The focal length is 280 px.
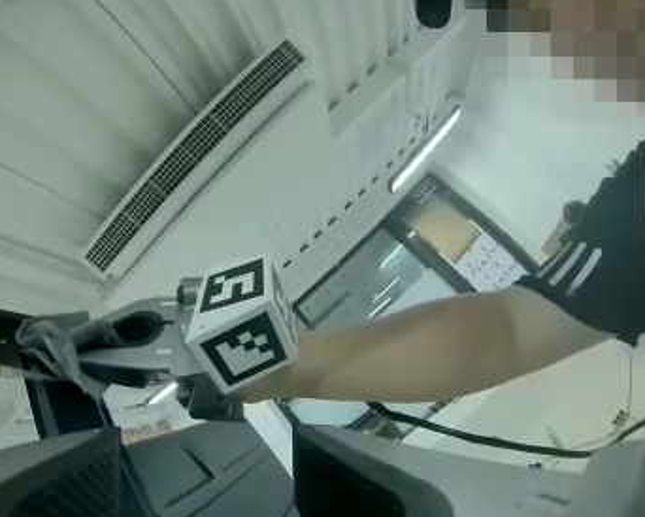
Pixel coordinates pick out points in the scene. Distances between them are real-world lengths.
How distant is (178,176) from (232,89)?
44.8 centimetres

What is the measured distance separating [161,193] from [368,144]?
2341 mm

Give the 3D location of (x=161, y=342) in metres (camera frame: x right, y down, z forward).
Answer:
(-0.126, 0.068, 0.197)

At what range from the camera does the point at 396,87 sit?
7.291ft

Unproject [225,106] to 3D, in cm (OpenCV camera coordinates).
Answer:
(-37.0, -66.5, 112.0)

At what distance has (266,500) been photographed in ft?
1.348

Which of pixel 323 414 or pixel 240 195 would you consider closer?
pixel 240 195

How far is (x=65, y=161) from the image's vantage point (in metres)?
0.864

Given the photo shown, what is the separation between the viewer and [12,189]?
28.05 inches

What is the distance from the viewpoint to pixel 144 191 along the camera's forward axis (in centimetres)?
106.1

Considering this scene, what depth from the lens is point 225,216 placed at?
152.2cm

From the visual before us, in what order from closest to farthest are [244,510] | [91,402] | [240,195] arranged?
[91,402] < [244,510] < [240,195]

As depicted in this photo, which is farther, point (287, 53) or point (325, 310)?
point (325, 310)

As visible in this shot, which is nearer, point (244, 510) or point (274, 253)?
point (244, 510)

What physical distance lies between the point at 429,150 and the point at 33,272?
3437mm

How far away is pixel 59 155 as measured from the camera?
0.830m

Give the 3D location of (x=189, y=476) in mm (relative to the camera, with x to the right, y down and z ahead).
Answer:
(-173, 329, 320)

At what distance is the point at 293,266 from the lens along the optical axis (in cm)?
362.8

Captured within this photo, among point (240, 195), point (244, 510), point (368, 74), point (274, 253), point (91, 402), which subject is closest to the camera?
point (91, 402)

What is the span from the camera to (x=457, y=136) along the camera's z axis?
13.287 ft

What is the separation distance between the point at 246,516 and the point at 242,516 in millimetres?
10

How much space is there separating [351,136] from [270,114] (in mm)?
1440

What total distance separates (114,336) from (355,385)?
230mm
